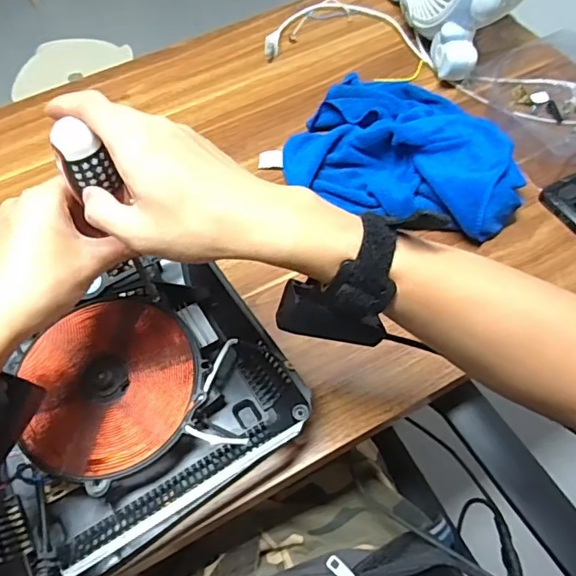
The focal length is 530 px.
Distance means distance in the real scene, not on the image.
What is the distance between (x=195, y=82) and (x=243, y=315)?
0.409 m

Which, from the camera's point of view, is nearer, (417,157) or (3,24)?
(417,157)

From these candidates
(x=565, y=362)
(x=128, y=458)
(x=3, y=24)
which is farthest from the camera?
(x=3, y=24)

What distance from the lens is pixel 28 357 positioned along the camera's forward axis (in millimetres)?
450

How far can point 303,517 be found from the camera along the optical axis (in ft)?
1.853

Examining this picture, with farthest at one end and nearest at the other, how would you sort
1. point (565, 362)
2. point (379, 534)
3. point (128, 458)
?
point (379, 534) → point (128, 458) → point (565, 362)

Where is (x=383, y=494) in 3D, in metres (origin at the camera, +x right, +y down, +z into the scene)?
(0.107, 0.233, 0.604)

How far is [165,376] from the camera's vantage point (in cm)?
43.2

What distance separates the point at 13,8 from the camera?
2097 mm

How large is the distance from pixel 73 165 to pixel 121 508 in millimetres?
263

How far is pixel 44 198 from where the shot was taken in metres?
0.340

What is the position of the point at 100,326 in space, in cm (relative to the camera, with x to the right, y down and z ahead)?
(-16.5, 3.3, 45.9)

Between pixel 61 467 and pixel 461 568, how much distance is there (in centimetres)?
36.3

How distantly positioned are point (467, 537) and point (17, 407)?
58.4 centimetres

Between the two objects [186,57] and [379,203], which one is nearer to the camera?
[379,203]

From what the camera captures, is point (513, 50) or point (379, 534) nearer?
point (379, 534)

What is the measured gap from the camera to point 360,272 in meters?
0.301

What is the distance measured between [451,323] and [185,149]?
0.603 ft

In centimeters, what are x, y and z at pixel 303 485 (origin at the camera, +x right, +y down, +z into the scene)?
(1.7, 22.3, 60.1)

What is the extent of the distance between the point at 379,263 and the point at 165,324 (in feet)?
0.735

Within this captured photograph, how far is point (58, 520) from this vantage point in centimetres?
41.5

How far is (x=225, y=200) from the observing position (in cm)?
30.0

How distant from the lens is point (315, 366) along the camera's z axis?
0.501 meters
